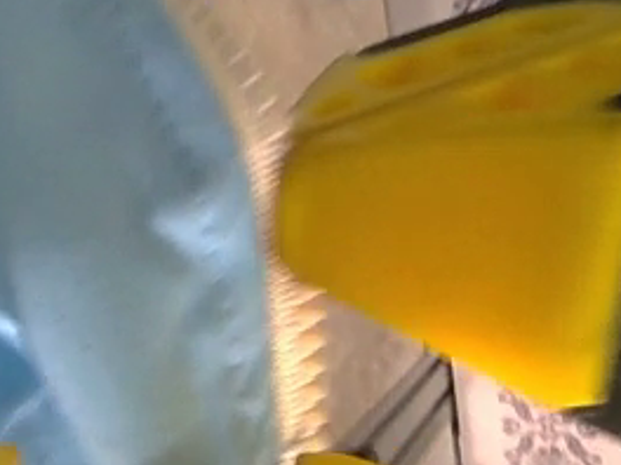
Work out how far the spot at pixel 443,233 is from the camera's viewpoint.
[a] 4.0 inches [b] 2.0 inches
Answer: [a] 4.0 inches
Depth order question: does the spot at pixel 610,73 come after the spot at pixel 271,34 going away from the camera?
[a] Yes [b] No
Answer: [b] No
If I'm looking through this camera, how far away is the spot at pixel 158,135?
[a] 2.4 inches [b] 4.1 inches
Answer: [b] 4.1 inches
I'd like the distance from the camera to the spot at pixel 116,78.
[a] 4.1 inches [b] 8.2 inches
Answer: [a] 4.1 inches
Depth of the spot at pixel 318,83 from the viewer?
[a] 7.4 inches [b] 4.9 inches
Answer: [b] 4.9 inches
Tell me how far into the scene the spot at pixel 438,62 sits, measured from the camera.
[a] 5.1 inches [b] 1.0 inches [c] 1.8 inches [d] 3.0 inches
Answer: [a] 5.1 inches
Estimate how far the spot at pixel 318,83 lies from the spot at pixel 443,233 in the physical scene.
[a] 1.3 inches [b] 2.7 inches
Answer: [a] 1.3 inches
